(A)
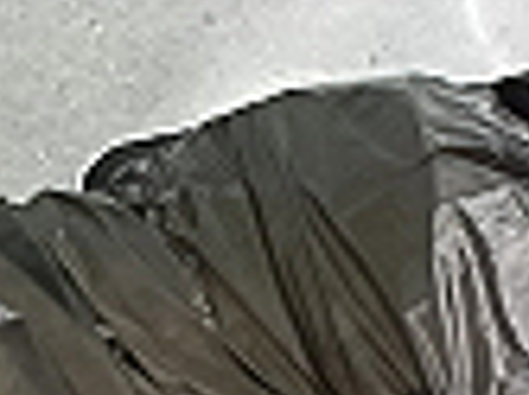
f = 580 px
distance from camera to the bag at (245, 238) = 151 mm.
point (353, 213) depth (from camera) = 136 mm.
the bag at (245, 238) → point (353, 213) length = 31 mm.
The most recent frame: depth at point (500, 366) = 114 mm.
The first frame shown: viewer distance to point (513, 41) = 934 mm.
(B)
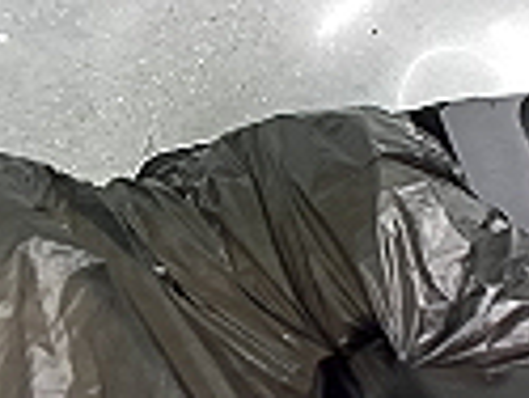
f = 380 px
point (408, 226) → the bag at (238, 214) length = 65 mm.
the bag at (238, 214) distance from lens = 155 mm.
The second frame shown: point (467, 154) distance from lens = 531 mm.
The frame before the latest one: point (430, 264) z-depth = 122 mm.
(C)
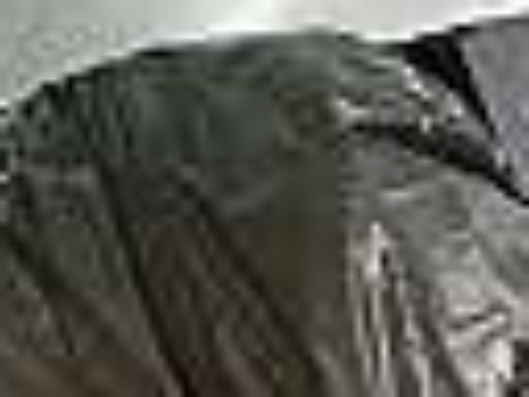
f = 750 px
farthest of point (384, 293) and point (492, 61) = Point (492, 61).
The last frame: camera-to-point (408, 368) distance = 129 mm.
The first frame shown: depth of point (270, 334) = 134 mm.
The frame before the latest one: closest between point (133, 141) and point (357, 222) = Point (357, 222).
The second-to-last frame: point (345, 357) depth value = 123 mm.
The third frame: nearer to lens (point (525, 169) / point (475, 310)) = Point (475, 310).
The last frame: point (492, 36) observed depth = 585 mm.
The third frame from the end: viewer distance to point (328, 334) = 127 mm.
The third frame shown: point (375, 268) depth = 133 mm.
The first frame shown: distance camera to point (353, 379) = 121 mm.
